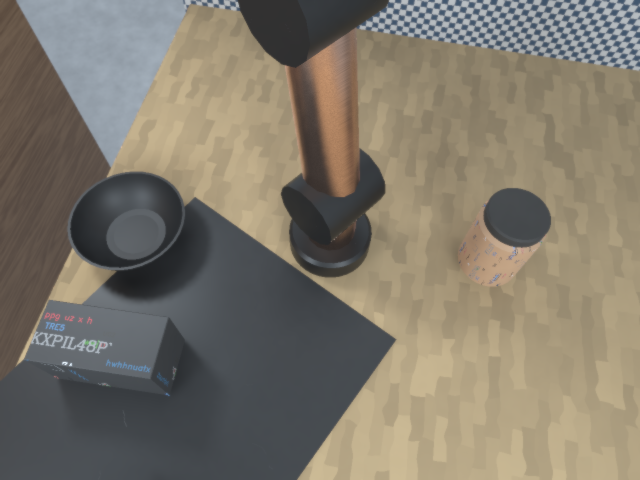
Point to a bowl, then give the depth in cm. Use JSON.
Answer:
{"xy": [126, 221], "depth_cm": 63.6}

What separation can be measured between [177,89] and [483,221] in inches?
18.90

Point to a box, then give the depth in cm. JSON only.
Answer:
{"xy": [107, 347], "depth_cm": 48.8}

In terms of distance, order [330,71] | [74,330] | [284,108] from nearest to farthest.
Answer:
[330,71]
[74,330]
[284,108]

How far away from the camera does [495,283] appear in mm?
595

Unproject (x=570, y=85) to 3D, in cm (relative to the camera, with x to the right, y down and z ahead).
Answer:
(37.7, -23.3, 76.9)

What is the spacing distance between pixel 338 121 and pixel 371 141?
11.83 inches

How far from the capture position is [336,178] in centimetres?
47.5

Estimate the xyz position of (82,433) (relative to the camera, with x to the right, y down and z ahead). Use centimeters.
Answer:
(-24.3, 19.8, 52.2)

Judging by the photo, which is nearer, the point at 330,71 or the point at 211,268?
the point at 330,71

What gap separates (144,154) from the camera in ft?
2.271

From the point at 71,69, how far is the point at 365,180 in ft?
4.821

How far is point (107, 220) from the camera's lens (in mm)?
632

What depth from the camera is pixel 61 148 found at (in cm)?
114.6

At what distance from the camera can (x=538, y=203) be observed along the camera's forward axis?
1.747 ft

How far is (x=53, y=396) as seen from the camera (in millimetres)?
538

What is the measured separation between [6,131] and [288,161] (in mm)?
624

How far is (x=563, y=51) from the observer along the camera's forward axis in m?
0.783

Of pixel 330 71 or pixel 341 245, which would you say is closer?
pixel 330 71
